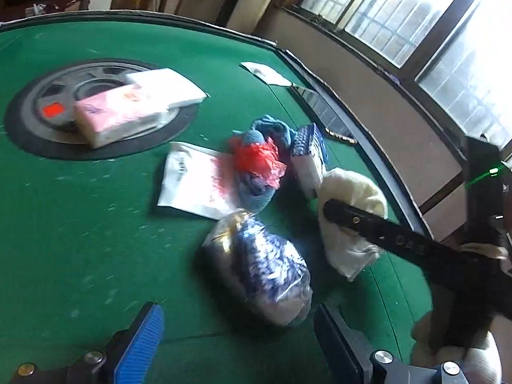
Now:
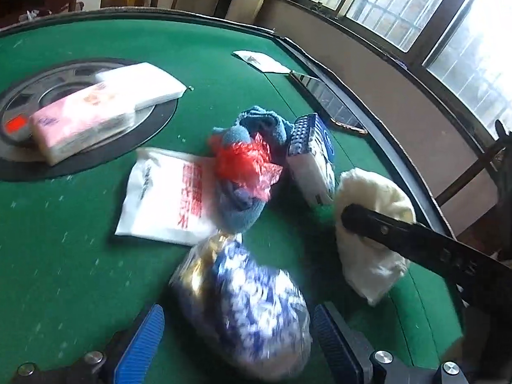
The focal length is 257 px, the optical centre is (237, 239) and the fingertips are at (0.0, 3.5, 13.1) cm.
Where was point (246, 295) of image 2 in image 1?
[266, 252]
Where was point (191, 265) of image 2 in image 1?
[220, 232]
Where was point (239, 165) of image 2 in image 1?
[256, 160]
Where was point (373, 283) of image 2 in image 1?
[350, 263]
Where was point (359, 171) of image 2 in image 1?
[338, 170]
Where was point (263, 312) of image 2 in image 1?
[277, 266]
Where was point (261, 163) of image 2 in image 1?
[272, 160]
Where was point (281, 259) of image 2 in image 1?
[286, 234]
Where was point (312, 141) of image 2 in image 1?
[311, 146]
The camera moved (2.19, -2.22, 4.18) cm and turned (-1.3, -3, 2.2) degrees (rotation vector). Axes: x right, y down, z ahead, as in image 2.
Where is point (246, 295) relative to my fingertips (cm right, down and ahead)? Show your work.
In image 1: (266, 252)
Lens distortion: small
Corrected for the turn = (266, 252) rotated by (1.3, 3, -2.2) degrees = (280, 245)
Parallax in y = 245 - 295 = -50 px
Pixels from centre = 245 - 239 = 6 px
Depth = (focal length * move down - pixels from centre * move ahead) / parallax = (257 * (-2.22) - 6 * 4.18) / (-50) = (-570.54 - 25.08) / (-50) = -595.62 / (-50) = 11.9 cm
Right of the camera = (x - centre x) * depth / focal length = (246 - 237) * 11.9 / 257 = 0.4 cm
Down from the camera = (y - centre y) * depth / focal length = (295 - 239) * 11.9 / 257 = 2.6 cm
Offset = (right, down, depth) - fingertips = (0.4, 2.6, 11.9) - (0.0, 3.5, 13.1) = (0.4, -0.9, -1.2) cm
Is that point where the fingertips would close? maybe
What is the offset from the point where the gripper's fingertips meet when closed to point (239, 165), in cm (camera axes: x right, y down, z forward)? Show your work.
In image 1: (256, 160)
Lens distortion: small
Corrected for the turn = (256, 160) rotated by (1.3, 3, -2.2) degrees = (267, 152)
Parallax in x = 267 - 239 = 28 px
Pixels from centre = 267 - 237 = 30 px
Depth = (focal length * move right - pixels from centre * move ahead) / parallax = (257 * 2.19 - 30 * 4.18) / 28 = (562.83 - 125.4) / 28 = 437.43 / 28 = 15.6 cm
Right of the camera = (x - centre x) * depth / focal length = (239 - 237) * 15.6 / 257 = 0.1 cm
Down from the camera = (y - centre y) * depth / focal length = (165 - 239) * 15.6 / 257 = -4.5 cm
Offset = (right, down, depth) - fingertips = (0.1, -4.5, 15.6) - (0.0, 3.5, 13.1) = (0.1, -8.0, 2.5) cm
Is that point where the fingertips would close? no
